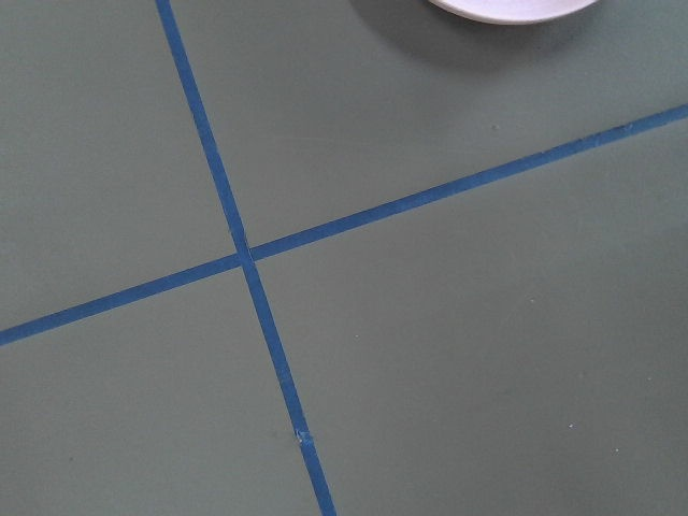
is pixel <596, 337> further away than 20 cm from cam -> yes
